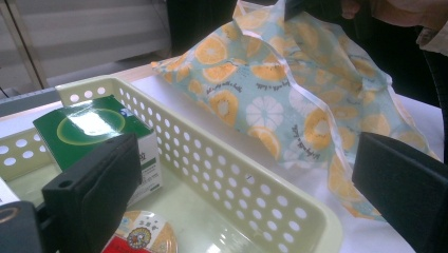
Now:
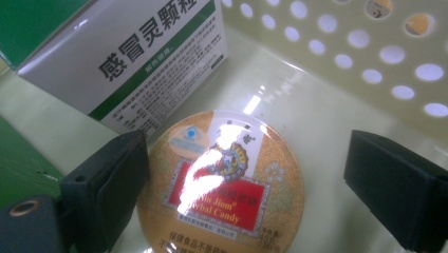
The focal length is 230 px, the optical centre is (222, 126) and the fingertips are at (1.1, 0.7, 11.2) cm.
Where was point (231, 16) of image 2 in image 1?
[169, 165]
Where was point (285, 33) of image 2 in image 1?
[192, 178]
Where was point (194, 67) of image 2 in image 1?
[139, 188]
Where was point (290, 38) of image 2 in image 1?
[194, 180]
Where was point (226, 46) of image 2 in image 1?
[162, 180]
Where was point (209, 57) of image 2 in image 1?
[149, 184]
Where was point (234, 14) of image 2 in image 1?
[170, 164]
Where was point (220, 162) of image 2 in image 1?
[135, 238]
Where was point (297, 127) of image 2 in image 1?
[190, 231]
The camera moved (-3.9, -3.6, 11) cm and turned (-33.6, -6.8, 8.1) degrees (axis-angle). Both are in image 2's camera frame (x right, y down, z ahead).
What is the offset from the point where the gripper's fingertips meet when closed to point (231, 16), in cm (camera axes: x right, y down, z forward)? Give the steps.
Same point in image 1: (169, 165)
Lens distortion: small
Without the rotation = (169, 165) rotated by (33.6, 6.8, -8.1) degrees = (191, 31)
Shift in x = 191 - 231 = -40 px
Pixels from centre = 191 - 222 = -31 px
Depth = (focal length * move right - pixels from centre * move ahead) / shift = (230 * (-3.9) - (-31) * 11) / (-40) = (-897 - (-341)) / (-40) = -556 / (-40) = 13.9 cm
Right of the camera = (x - centre x) * depth / focal length = (231 - 222) * 13.9 / 230 = 0.5 cm
Down from the camera = (y - centre y) * depth / focal length = (16 - 126) * 13.9 / 230 = -6.6 cm
From the fingertips = (right, down, depth) - fingertips = (0.5, -6.6, 13.9) - (1.1, 0.7, 11.2) = (-0.6, -7.3, 2.7) cm
Between the fingers? no
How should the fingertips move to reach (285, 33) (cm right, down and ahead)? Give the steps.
Same point in image 1: (192, 178)
Lens distortion: small
Without the rotation = (192, 178) rotated by (33.6, 6.8, -8.1) degrees = (217, 41)
Shift in x = 217 - 285 = -68 px
Pixels from centre = 217 - 222 = -5 px
Depth = (focal length * move right - pixels from centre * move ahead) / shift = (230 * (-3.9) - (-5) * 11) / (-68) = (-897 - (-55)) / (-68) = -842 / (-68) = 12.4 cm
Right of the camera = (x - centre x) * depth / focal length = (285 - 222) * 12.4 / 230 = 3.4 cm
Down from the camera = (y - centre y) * depth / focal length = (33 - 126) * 12.4 / 230 = -5.0 cm
From the fingertips = (right, down, depth) - fingertips = (3.4, -5.0, 12.4) - (1.1, 0.7, 11.2) = (2.3, -5.7, 1.2) cm
Between the fingers? no
